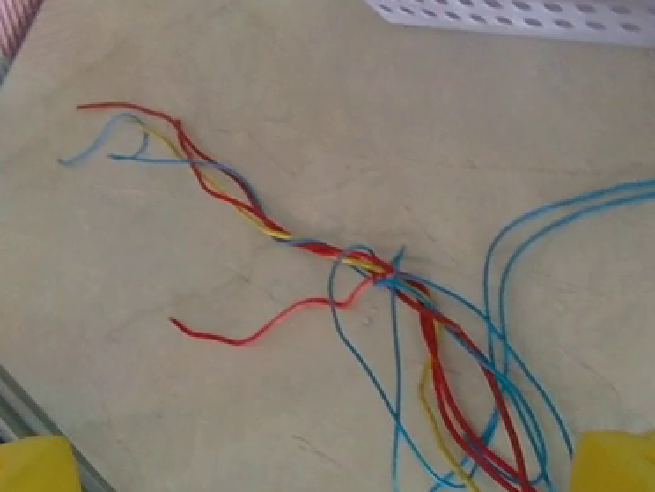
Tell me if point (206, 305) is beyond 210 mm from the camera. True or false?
true
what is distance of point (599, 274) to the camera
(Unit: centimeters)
About 29.5 cm from the camera.
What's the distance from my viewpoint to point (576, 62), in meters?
0.327 m from the camera.
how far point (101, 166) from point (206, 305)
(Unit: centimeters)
Best guess: 17.9 cm.
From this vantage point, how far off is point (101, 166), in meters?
About 0.532 m from the camera.
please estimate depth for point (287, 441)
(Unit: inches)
Point (287, 441) sits about 14.2 in away.
